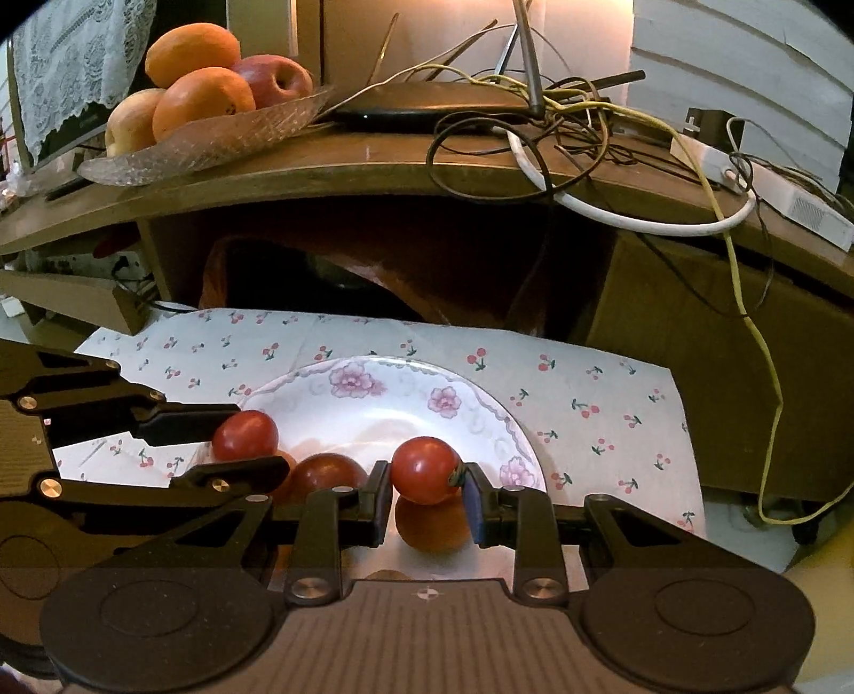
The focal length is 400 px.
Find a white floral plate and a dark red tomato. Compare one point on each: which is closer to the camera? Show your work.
White floral plate: at (357, 408), depth ≈ 22.7 cm
Dark red tomato: at (425, 463), depth ≈ 13.4 cm
Comparison: 13.4 < 22.7
Answer: dark red tomato
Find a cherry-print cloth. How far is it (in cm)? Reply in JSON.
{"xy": [603, 420], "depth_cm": 22.8}
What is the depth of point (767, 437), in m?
0.259
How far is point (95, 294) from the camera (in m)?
0.295
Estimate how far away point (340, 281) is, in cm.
39.4
